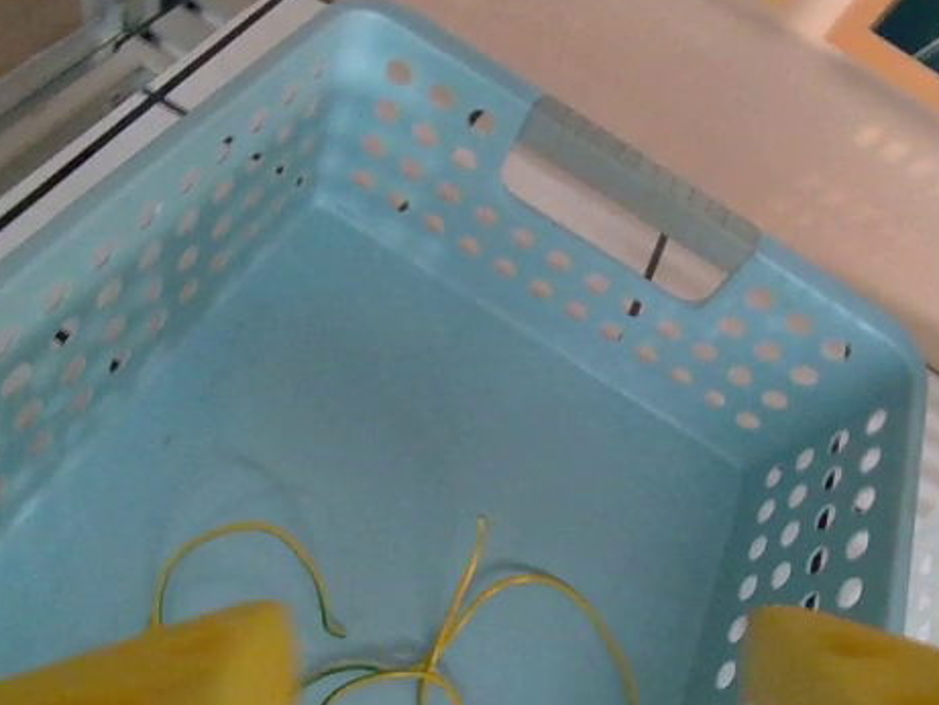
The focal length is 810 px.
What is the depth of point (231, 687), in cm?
7.5
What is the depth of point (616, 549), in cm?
26.4
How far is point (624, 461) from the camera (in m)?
0.282
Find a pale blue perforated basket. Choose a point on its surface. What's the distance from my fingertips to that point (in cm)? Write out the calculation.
Where the fingertips would meet: at (517, 644), depth ≈ 9.4 cm
Pale blue perforated basket: at (302, 320), depth ≈ 26.7 cm
Forward = object depth - fingertip depth = 26.7 - 9.4 = 17.3 cm
Right of the fingertips ≈ -6.9 cm
Down from the fingertips ≈ -4.4 cm
Distance = √(forward² + right² + down²) = √(17.3² + (-6.9)² + (-4.4)²) = 19.1 cm
